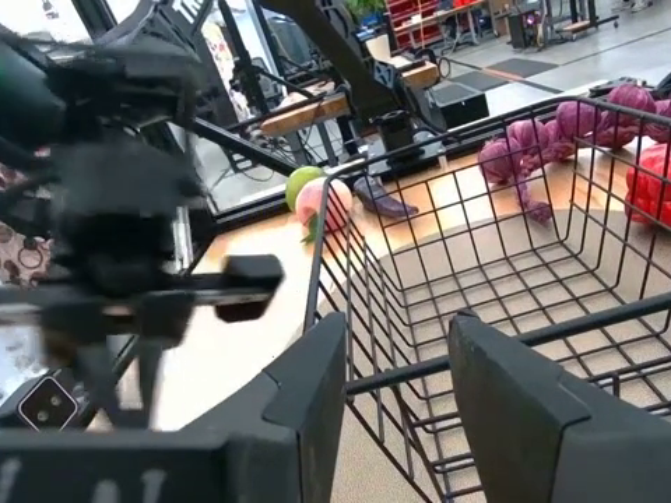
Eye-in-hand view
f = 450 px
Input: How far must the arm move sideways so the gripper is aligned with the basket at [632, 337]? Answer in a sentence.
Output: Seen from the wrist camera, the basket at [632, 337] is offset from the fingertips by 16.9 centimeters right.
Input: Would moving the gripper 30 centimeters in its pointing direction leave it still before the basket at [632, 337]? (Y/N)
Output: N
